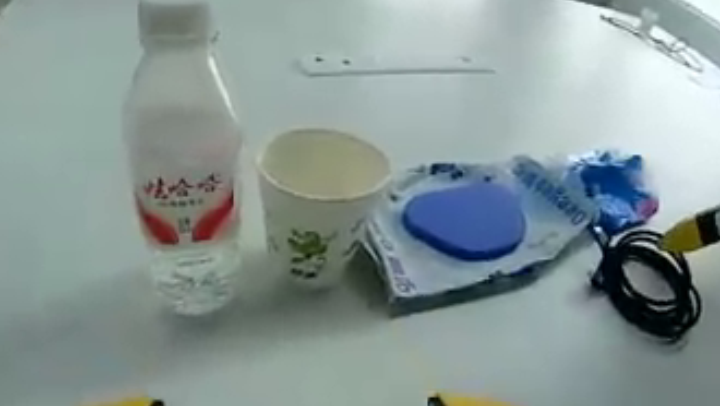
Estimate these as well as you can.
Q: what depth is the paper cup at
A: Roughly 27.8 cm.
Q: How wide should I open the fingers to get around the paper cup?
A: It measures about 6.2 cm.
